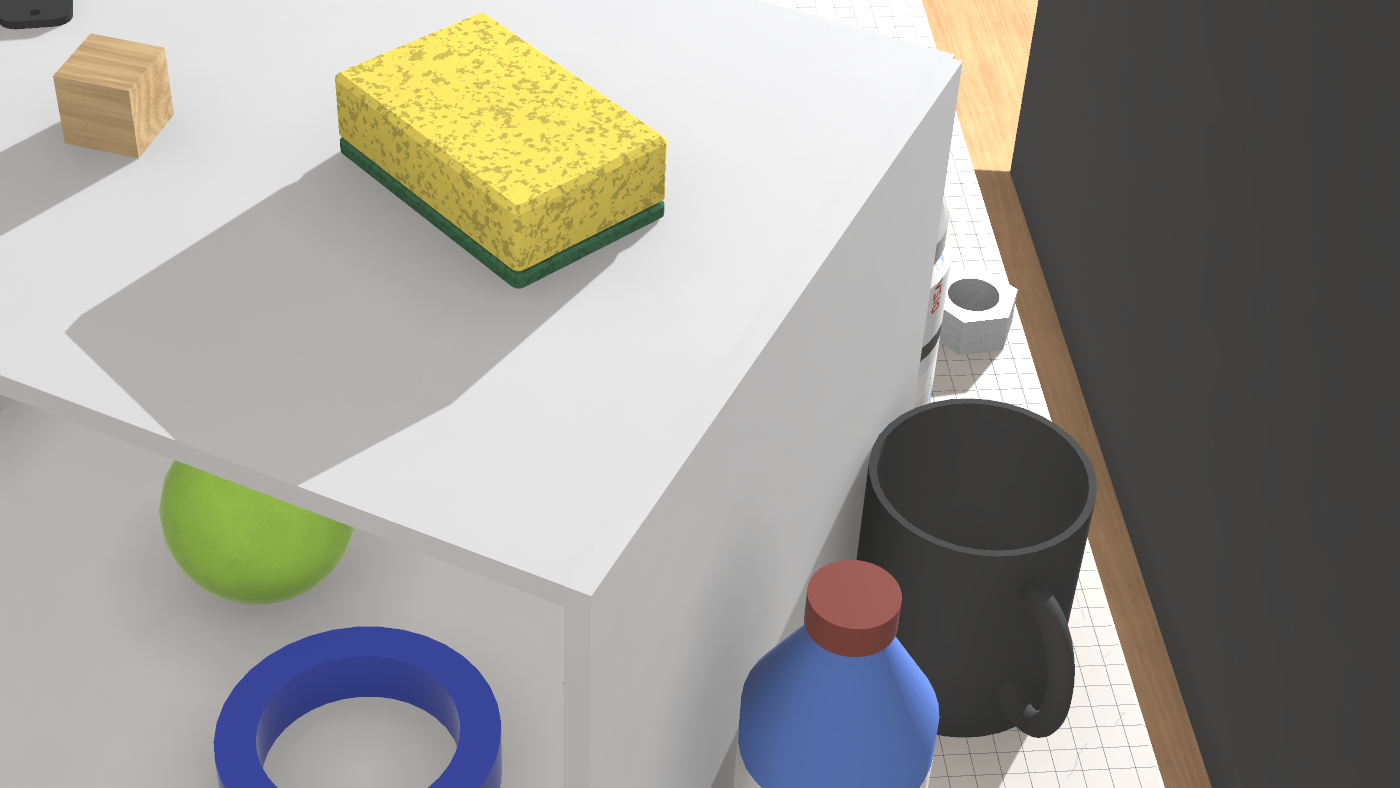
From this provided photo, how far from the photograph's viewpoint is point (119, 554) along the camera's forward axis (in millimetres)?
946

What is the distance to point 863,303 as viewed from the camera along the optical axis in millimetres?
792

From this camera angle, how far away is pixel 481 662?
910 mm

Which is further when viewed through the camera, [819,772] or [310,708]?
[310,708]

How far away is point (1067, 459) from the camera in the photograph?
88.6 cm

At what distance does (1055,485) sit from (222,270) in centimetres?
35.6

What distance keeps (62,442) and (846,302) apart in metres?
0.40

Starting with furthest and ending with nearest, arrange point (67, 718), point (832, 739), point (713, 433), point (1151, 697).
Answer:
point (1151, 697) → point (67, 718) → point (832, 739) → point (713, 433)

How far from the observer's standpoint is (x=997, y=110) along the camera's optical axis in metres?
2.40

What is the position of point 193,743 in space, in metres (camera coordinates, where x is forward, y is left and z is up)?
(0.873, 0.196, -0.135)

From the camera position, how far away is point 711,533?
703mm

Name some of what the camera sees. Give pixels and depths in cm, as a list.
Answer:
- nut (977, 311): 107.1 cm
- bottle (839, 694): 71.8 cm

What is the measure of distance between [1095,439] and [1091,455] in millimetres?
22

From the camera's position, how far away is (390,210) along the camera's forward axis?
2.416ft

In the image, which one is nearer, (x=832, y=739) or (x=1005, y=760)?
(x=832, y=739)

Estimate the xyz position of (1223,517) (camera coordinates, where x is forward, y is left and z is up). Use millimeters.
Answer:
(1683, -389, -92)

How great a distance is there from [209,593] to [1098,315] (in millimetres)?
1217

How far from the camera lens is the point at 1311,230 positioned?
1489mm
